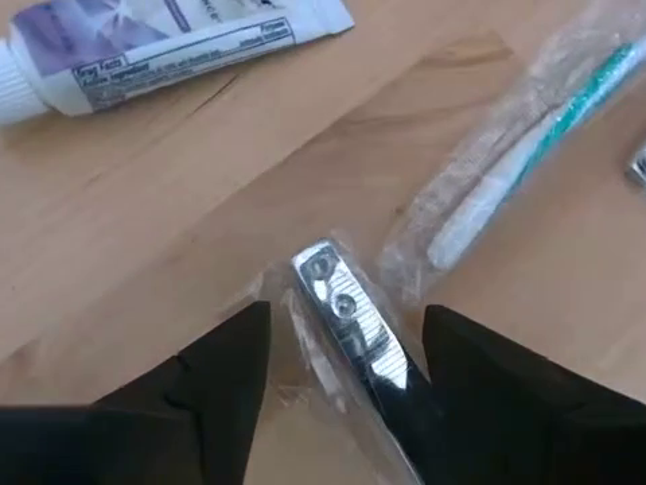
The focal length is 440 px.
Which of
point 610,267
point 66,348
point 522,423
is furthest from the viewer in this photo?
point 610,267

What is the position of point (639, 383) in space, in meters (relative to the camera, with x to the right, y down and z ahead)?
(0.087, 0.039, 0.119)

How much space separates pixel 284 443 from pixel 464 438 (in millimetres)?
44

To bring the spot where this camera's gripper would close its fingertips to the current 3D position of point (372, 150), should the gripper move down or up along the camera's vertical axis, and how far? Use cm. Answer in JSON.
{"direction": "up", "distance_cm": 4.5}

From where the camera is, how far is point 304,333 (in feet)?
0.361

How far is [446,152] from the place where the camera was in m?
0.123

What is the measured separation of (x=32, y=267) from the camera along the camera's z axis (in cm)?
10.5

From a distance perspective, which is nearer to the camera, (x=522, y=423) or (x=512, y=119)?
(x=522, y=423)

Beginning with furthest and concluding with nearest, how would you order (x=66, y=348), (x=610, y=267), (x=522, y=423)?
(x=610, y=267), (x=66, y=348), (x=522, y=423)

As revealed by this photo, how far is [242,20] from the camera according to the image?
0.113 metres

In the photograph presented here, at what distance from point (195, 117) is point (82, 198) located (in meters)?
0.036

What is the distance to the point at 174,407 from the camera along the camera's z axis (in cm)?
5.8

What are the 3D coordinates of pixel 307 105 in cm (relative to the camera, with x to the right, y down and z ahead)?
(-0.4, -3.8, 12.0)

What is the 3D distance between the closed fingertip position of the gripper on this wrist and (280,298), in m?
0.020

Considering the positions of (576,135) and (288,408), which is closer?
(288,408)

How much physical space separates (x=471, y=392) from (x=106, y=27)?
0.111m

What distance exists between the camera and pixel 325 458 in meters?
0.106

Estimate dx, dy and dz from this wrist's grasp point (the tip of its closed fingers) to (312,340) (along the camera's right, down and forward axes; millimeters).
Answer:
(-11, 5, -1)

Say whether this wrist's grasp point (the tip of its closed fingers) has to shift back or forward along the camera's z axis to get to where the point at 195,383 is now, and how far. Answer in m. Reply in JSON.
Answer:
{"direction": "back", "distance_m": 0.045}

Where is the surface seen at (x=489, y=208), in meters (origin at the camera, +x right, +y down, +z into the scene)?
(0.045, -0.009, 0.119)

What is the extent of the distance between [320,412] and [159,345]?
0.043 m

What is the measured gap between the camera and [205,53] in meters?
0.111

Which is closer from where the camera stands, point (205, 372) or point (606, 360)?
point (205, 372)

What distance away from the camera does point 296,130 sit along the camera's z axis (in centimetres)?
11.9

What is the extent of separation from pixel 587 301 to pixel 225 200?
0.338 feet

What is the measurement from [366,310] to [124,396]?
5.7 cm

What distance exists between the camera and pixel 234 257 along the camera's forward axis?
0.365 ft
